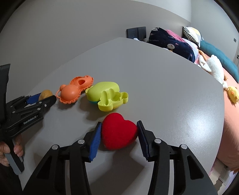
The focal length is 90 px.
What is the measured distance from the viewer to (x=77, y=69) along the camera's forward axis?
0.774 ft

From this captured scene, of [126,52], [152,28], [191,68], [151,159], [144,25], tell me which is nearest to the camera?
[151,159]

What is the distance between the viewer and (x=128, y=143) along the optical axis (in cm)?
9.8

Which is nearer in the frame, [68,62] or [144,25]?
[68,62]

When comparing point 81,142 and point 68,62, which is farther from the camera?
point 68,62

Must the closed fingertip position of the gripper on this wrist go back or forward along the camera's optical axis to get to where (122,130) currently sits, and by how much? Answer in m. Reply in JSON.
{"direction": "back", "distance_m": 0.028}

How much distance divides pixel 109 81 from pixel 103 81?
0.040 ft

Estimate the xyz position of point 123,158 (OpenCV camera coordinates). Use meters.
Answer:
(0.005, 0.074, 0.103)

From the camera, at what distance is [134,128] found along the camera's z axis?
4.06 inches

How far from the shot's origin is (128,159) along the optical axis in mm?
101

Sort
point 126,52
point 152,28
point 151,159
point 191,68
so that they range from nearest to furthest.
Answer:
point 151,159 < point 191,68 < point 126,52 < point 152,28

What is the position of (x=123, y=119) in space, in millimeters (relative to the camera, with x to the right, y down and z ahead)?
(5, 23, 114)

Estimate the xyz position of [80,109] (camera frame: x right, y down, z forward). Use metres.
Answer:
(-0.071, 0.016, 0.154)

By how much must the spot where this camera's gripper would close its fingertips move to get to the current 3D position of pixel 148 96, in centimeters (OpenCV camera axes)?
(5.1, -4.6, 2.8)

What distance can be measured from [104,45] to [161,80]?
0.946 feet

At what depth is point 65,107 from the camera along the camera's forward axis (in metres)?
0.16

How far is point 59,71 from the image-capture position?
251 mm

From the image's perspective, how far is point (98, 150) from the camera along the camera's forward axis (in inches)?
4.37

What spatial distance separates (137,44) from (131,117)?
0.973 ft

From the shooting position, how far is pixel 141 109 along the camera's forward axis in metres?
0.14

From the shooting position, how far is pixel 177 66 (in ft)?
0.68

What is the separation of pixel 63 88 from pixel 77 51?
22.9 cm

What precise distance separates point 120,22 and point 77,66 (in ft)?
1.02

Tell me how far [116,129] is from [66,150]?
59mm

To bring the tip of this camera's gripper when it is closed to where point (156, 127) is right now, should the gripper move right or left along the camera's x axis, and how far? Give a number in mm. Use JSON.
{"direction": "right", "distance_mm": 52}

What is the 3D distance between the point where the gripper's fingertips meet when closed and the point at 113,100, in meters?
0.04

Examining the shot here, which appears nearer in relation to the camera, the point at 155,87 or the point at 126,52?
the point at 155,87
